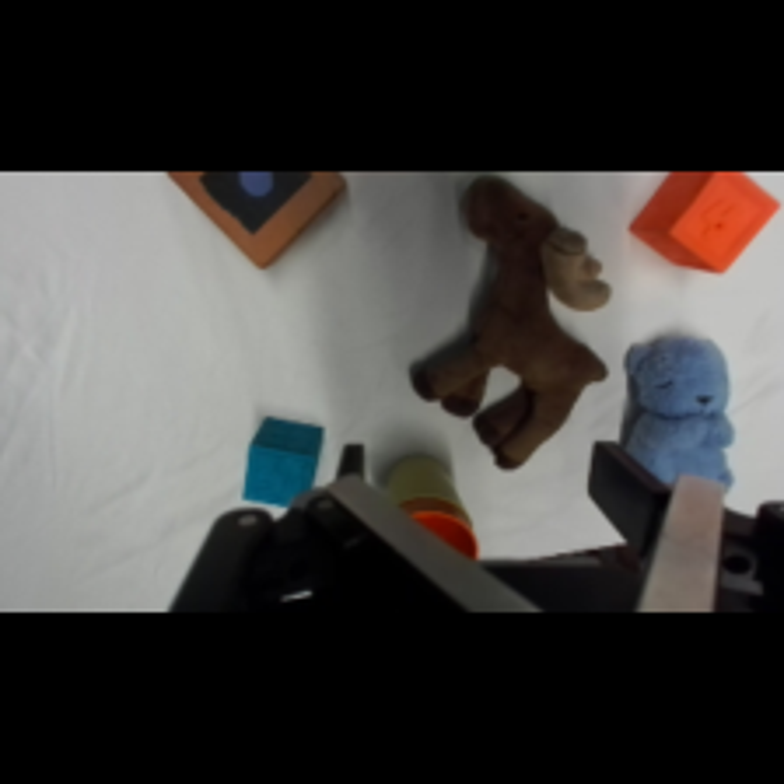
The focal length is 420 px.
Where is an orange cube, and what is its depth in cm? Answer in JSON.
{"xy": [705, 218], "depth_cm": 29.2}
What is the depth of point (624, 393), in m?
0.39
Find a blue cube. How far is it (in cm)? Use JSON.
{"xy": [285, 460], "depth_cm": 35.5}
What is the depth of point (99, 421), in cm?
39.0
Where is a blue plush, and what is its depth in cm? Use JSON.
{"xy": [680, 407], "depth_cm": 33.6}
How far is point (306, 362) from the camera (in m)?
0.37
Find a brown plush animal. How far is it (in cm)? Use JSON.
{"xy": [516, 323], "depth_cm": 31.2}
